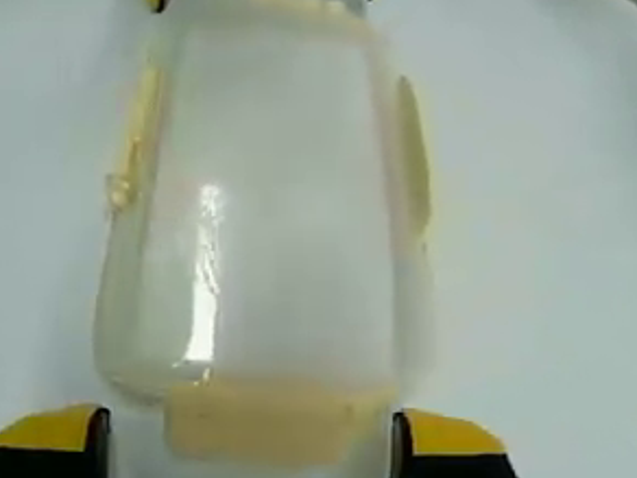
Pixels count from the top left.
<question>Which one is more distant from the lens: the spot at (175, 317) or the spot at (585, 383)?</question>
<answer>the spot at (585, 383)</answer>
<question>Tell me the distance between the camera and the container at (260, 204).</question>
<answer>6.6 inches</answer>
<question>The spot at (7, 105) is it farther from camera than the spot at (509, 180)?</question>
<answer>no</answer>
